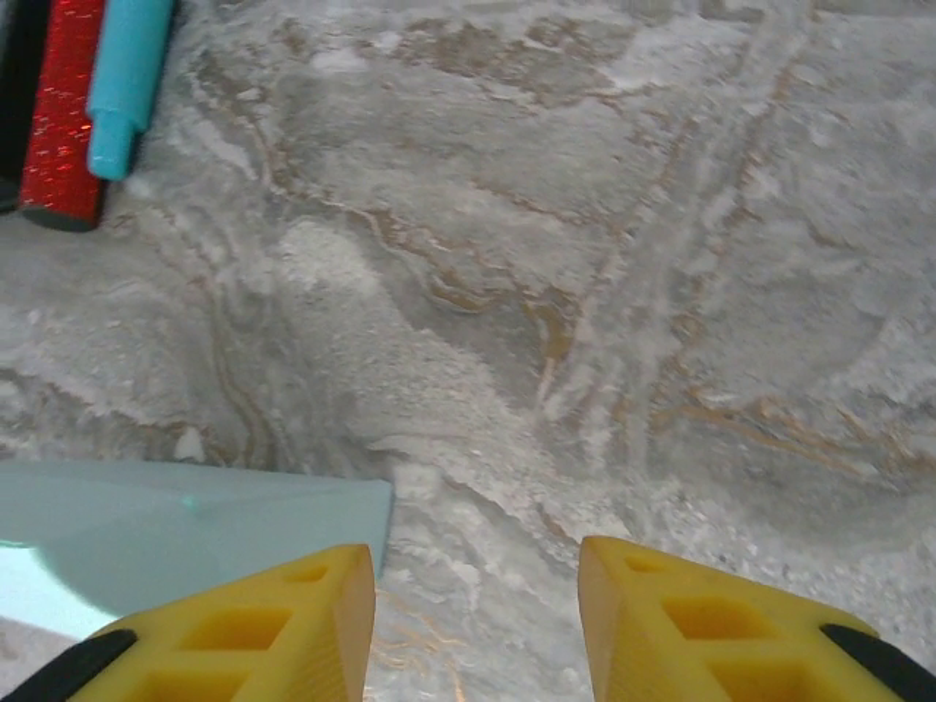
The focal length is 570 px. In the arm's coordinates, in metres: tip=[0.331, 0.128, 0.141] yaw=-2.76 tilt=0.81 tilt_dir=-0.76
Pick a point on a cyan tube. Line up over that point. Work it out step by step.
Cyan tube: at (125, 66)
Going straight down, the gripper lands at: (616, 536)
Offset right in the image ≈ -0.266 m
Offset up in the image ≈ 0.274 m
Image right, in the arm's axes = (cos(yaw), sin(yaw)) = (cos(-2.76), sin(-2.76)) = (-0.928, -0.372)
Image up, in the arm's axes = (-sin(yaw), cos(yaw)) = (0.372, -0.928)
Move = offset right × image right + offset up × image up = -0.266 × (-0.928, -0.372) + 0.274 × (0.372, -0.928) = (0.349, -0.155) m
Target = tip + move = (0.331, 0.128) + (0.349, -0.155) = (0.680, -0.027) m
Length of the move = √(0.349² + (-0.155)²) = 0.382 m
Lined up already (within 0.02 m)? 0.382 ≥ 0.02, so no
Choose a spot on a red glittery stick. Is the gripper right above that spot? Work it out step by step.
Red glittery stick: at (68, 117)
Going straight down, the gripper lands at: (616, 536)
Offset right in the image ≈ -0.307 m
Offset up in the image ≈ 0.247 m
Image right, in the arm's axes = (cos(yaw), sin(yaw)) = (cos(-2.76), sin(-2.76)) = (-0.928, -0.372)
Image up, in the arm's axes = (-sin(yaw), cos(yaw)) = (0.372, -0.928)
Move = offset right × image right + offset up × image up = -0.307 × (-0.928, -0.372) + 0.247 × (0.372, -0.928) = (0.377, -0.115) m
Target = tip + move = (0.331, 0.128) + (0.377, -0.115) = (0.708, 0.013) m
Length of the move = √(0.377² + (-0.115)²) = 0.394 m
Lined up (within 0.02 m)? 0.394 ≥ 0.02, so no
